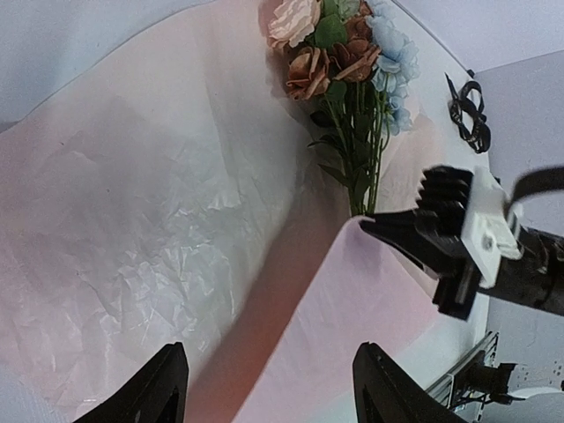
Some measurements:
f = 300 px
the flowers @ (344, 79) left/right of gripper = Right
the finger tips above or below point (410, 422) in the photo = Above
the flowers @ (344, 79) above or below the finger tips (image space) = Above
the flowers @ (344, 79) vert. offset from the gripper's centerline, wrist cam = Up 0.082 m
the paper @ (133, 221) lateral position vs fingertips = Left 0.097 m
